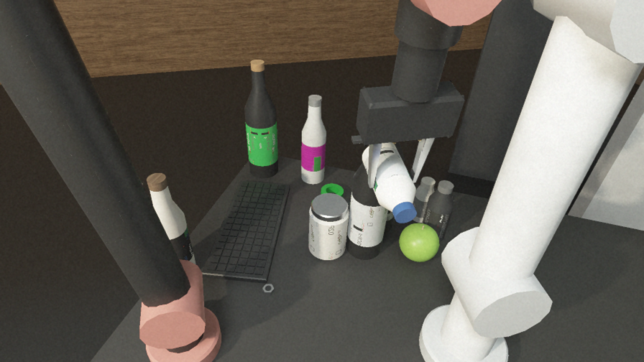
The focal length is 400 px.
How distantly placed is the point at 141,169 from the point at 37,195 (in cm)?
48.1

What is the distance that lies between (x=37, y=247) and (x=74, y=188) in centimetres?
160.5

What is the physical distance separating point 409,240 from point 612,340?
393 millimetres

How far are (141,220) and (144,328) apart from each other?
181 millimetres

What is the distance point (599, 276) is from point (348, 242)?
0.527m

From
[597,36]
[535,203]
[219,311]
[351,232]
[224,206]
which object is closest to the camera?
[597,36]

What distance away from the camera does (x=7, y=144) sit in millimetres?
2286

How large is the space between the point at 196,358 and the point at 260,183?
471mm

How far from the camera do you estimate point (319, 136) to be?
962 millimetres

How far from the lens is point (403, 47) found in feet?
1.375

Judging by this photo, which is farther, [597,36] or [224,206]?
[224,206]

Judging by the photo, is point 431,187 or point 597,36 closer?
point 597,36

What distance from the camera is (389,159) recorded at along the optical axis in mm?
578

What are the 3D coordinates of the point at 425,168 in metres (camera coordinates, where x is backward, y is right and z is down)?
(-2.249, 0.578, -0.070)

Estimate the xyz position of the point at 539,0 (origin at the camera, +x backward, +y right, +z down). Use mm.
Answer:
(-376, 204, -169)

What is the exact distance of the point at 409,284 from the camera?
0.801 metres

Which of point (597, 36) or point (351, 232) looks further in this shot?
point (351, 232)

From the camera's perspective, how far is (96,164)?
408 mm

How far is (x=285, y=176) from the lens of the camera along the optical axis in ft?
3.501

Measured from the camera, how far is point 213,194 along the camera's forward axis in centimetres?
200.6

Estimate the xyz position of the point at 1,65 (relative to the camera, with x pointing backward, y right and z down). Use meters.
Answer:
(-0.333, -0.265, -0.096)

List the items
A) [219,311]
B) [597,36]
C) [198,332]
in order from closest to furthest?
[597,36], [198,332], [219,311]

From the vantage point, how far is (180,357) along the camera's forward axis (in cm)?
63.0
